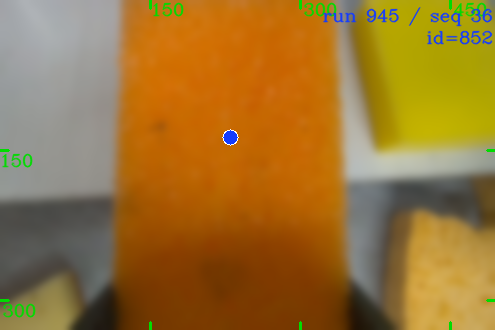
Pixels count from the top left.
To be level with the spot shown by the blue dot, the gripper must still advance 0.01 m.
